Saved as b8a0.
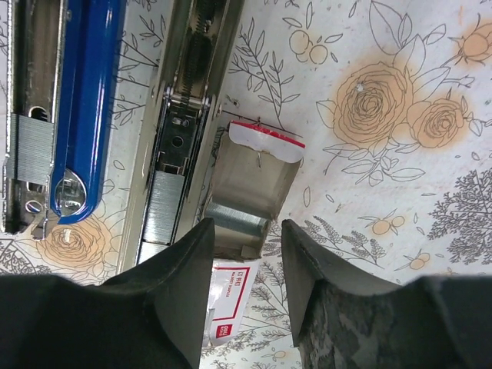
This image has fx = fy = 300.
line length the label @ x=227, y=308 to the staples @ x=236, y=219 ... 57 millimetres
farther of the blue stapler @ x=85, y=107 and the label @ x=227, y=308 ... the label
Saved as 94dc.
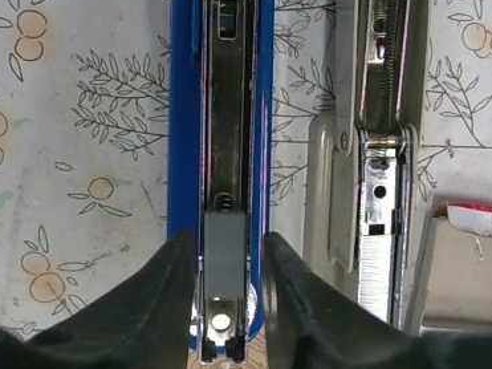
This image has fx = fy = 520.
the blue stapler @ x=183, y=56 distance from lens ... 160 millimetres
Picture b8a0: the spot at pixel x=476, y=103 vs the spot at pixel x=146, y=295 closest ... the spot at pixel x=146, y=295
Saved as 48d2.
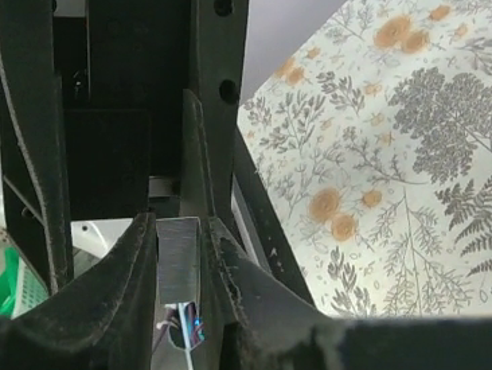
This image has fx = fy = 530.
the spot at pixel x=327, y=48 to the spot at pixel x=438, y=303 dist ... 376 millimetres
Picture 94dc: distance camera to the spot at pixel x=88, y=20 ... 167 millimetres
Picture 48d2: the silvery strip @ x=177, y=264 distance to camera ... 149 millimetres
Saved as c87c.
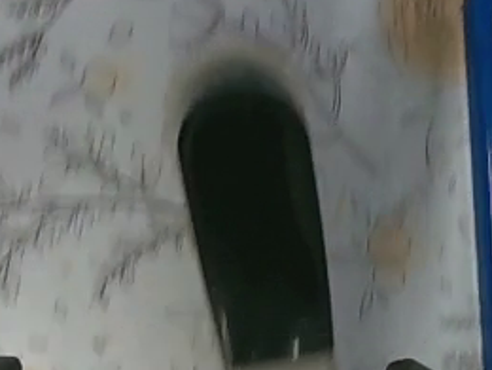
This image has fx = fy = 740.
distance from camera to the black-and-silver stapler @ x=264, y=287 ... 159 millimetres
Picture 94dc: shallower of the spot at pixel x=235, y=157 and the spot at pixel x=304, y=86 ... the spot at pixel x=235, y=157
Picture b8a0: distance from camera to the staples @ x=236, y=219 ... 162 millimetres
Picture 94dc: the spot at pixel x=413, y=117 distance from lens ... 160 millimetres
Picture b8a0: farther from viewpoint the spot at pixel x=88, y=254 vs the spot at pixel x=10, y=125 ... the spot at pixel x=88, y=254
